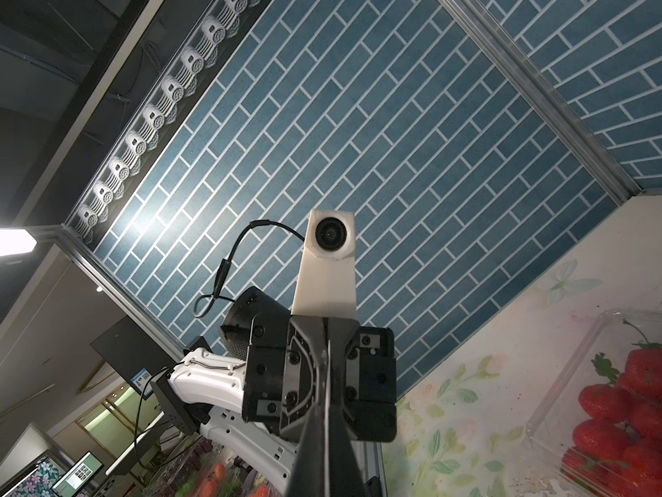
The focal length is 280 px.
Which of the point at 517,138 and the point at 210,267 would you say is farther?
the point at 210,267

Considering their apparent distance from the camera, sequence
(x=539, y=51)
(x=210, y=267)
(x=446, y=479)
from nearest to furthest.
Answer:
(x=446, y=479) < (x=539, y=51) < (x=210, y=267)

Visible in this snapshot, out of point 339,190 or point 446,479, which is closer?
point 446,479

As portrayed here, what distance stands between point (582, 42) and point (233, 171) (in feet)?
2.310

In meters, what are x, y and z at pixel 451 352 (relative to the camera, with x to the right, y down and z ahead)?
(0.302, 0.246, 0.712)

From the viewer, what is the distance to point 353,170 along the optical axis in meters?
0.675

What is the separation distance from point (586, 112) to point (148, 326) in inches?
44.30

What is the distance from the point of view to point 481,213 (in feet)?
2.188

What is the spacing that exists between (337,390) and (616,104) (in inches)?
27.81

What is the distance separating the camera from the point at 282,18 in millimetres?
643

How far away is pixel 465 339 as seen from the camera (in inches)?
27.85

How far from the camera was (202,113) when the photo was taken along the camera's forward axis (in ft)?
2.228

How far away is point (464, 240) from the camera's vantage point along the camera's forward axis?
2.221ft

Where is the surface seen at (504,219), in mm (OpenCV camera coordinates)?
(397, -61, 665)

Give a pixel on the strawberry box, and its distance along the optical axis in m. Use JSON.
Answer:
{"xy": [648, 408], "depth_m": 0.288}

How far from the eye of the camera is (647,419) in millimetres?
283

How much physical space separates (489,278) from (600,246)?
0.656ft

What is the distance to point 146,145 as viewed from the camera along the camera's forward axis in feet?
2.251
